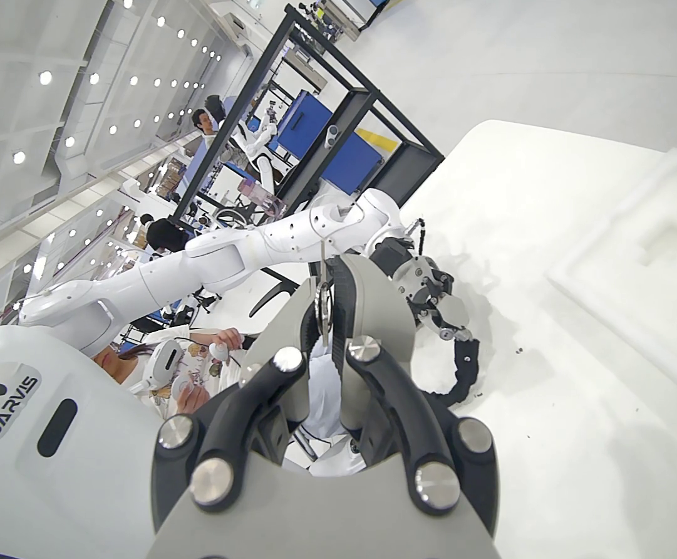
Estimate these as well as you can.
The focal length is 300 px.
**Please report the distance between the lens and pixel (x=644, y=91). Measure in cm.**
95.1

**dist the small metal key at pixel (x=324, y=300) to pixel (x=629, y=38)? Measure in cm.**
180.7

**Is it the small metal key at pixel (x=324, y=300) or pixel (x=629, y=38) that's farther from the camera?**
pixel (x=629, y=38)

**Which sits further from the lens, pixel (x=121, y=289) or pixel (x=411, y=64)?**
pixel (x=411, y=64)

**How much distance separates the camera from pixel (x=93, y=244)? Measure in cm.**
431.5

**I'd like the distance from the camera to pixel (x=599, y=533). Measure in cm.**
25.5

**Kindly provide the distance between pixel (x=411, y=64) and pixel (x=52, y=9). Measure in cm.**
330.4

**Compute the depth of pixel (x=52, y=9) in camera coordinates. Measure in cm.**
230.8

